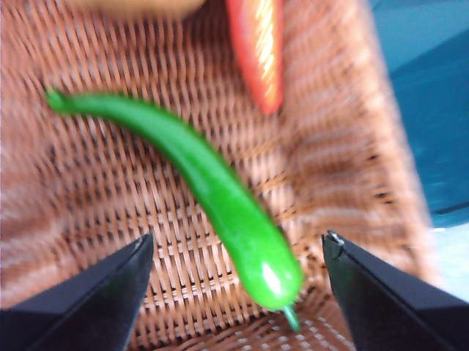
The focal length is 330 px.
The move that takes the tool tip to the pepper at (213,190), in its own frame, is 13 millimetres left, 7 millimetres up and 37 millimetres forward.
